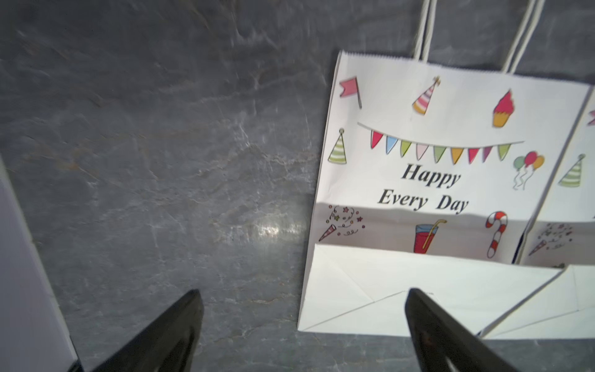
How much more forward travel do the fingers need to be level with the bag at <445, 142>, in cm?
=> 11.7 centimeters ahead.
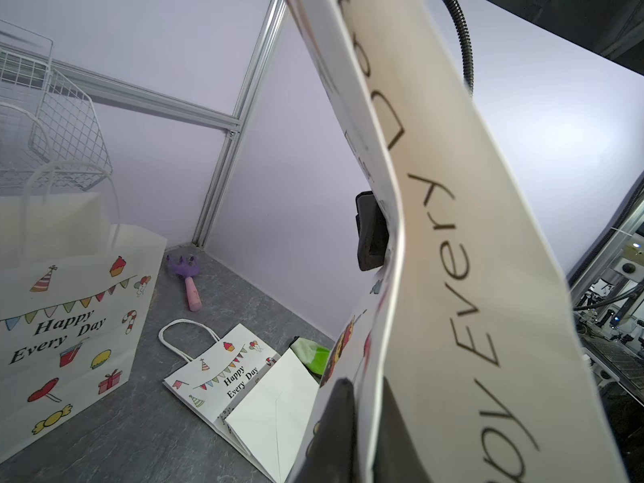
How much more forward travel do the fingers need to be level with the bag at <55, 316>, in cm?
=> 17.1 centimeters ahead.
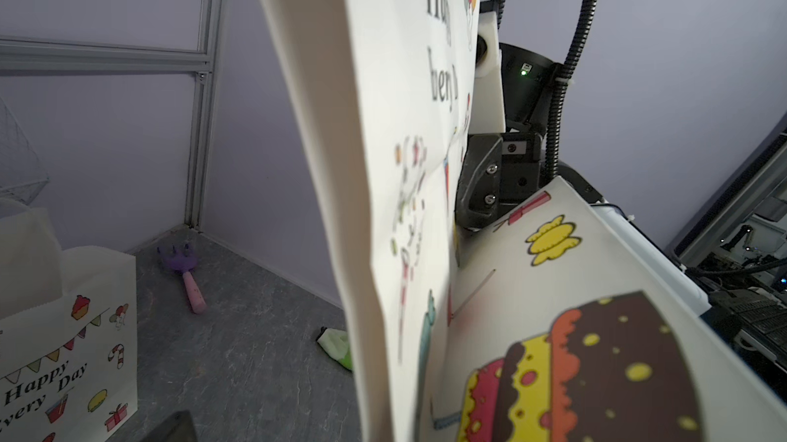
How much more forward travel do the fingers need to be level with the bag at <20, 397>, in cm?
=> 15.2 centimeters ahead.
